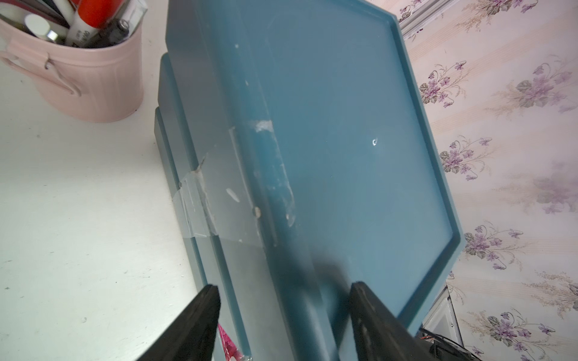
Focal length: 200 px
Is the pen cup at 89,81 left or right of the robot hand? left
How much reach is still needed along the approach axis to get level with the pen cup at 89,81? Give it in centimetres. 12.2
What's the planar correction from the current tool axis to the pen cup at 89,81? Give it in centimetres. 16.3 left, then 7.9 up
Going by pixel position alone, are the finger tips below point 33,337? no
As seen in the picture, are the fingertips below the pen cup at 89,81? yes
